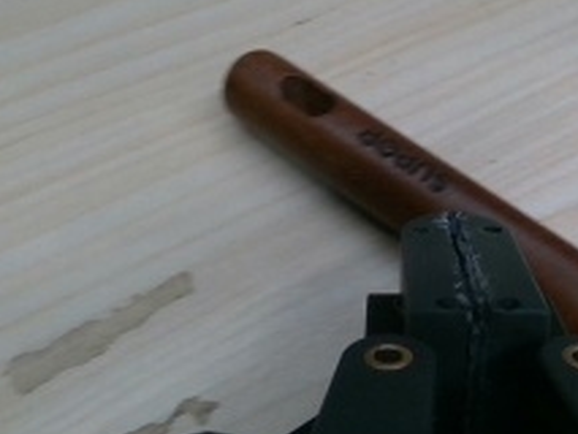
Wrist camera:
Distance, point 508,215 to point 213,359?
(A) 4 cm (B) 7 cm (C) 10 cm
B
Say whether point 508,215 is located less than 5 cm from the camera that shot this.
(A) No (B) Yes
A
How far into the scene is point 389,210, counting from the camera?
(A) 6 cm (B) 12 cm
B
